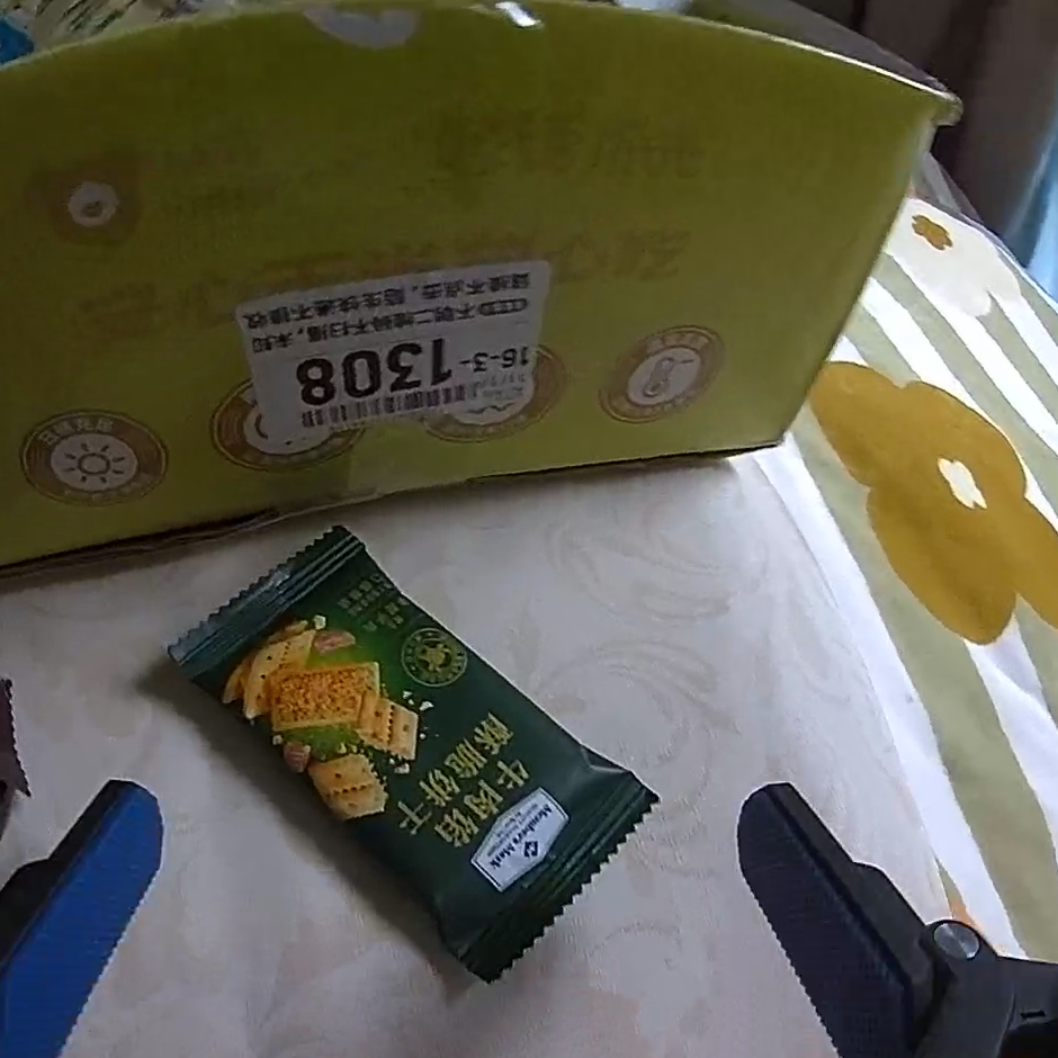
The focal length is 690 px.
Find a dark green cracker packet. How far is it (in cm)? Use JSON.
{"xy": [421, 749], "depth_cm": 13.4}
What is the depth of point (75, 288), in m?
0.094
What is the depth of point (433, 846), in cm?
12.5
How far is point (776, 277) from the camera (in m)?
0.127
